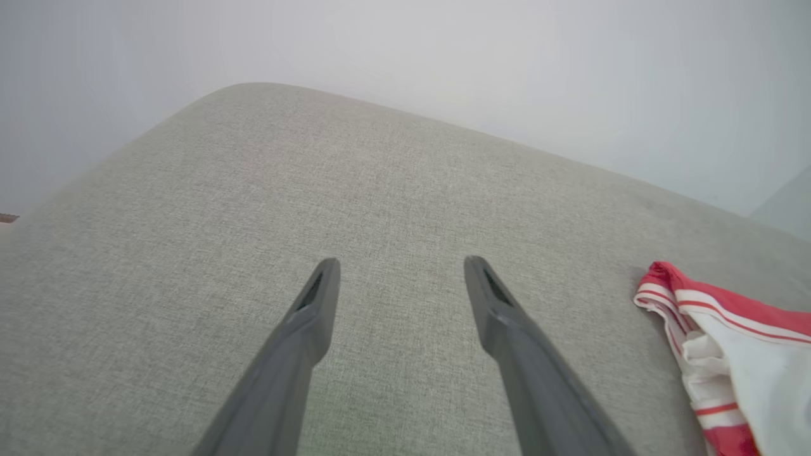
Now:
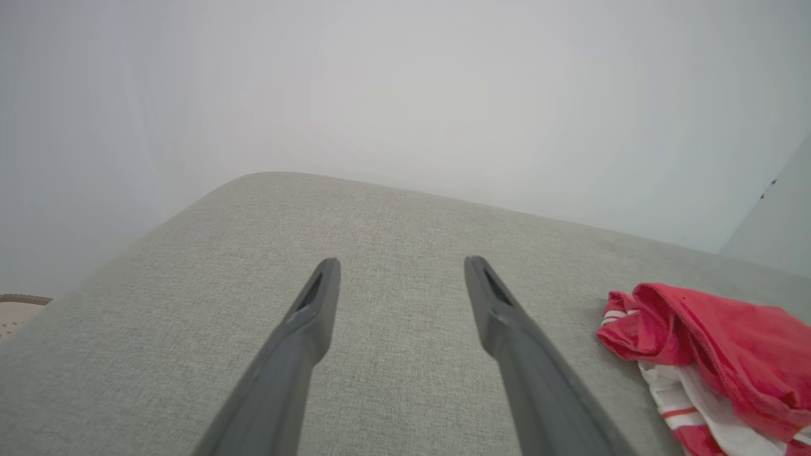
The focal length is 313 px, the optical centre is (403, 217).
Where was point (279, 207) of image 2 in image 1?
[269, 128]
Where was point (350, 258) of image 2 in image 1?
[349, 197]
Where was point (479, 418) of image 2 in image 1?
[487, 403]
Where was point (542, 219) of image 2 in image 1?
[574, 163]
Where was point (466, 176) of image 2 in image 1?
[489, 104]
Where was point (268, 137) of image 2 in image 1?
[261, 40]
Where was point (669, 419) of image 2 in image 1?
[702, 417]
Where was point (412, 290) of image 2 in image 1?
[420, 242]
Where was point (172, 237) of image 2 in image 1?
[141, 159]
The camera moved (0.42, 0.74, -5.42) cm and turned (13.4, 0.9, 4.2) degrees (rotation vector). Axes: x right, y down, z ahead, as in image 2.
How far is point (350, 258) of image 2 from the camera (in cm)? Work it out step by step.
In image 1: (349, 197)
Lens distortion: small
Without the rotation = (349, 197) rotated by (-13.4, -0.9, -4.2) degrees = (344, 275)
Disparity in y = 275 - 258 = 17 px
Pixels from centre = 275 - 217 = 58 px
Depth = (focal length * move down - pixels from centre * move ahead) / disparity = (313 * 0.74 - 58 * (-5.42)) / 17 = (231.62 - (-314.36)) / 17 = 545.98 / 17 = 32.1 cm
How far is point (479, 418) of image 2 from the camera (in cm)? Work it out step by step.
In image 1: (487, 403)
Lens distortion: small
Without the rotation = (487, 403) rotated by (-13.4, -0.9, -4.2) degrees = (516, 511)
Disparity in y = 511 - 418 = 93 px
Pixels from centre = 511 - 217 = 294 px
Depth = (focal length * move down - pixels from centre * move ahead) / disparity = (313 * 0.74 - 294 * (-5.42)) / 93 = (231.62 - (-1593.48)) / 93 = 1825.1 / 93 = 19.6 cm
